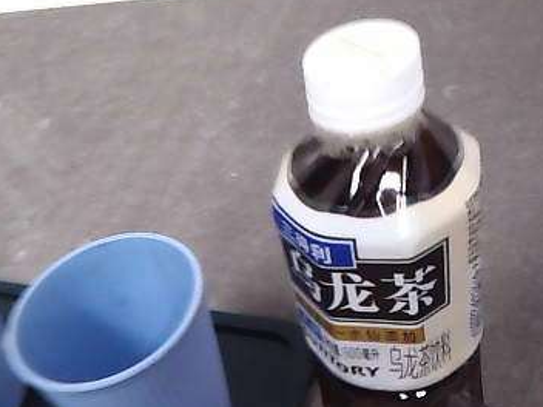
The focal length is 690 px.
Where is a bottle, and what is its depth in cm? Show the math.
Location: (375, 207)
Endpoints: (291, 271), (479, 269)
Apparent size = sqrt((479 - 291)**2 + (271 - 269)**2) = 188 px
True size ~ 5.3 cm
Distance from the camera = focal length * true size / apparent size = 690 * 5.3 / 188 = 19.5 cm
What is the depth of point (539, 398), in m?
0.32
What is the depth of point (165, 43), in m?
0.66
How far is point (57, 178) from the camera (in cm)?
54.9
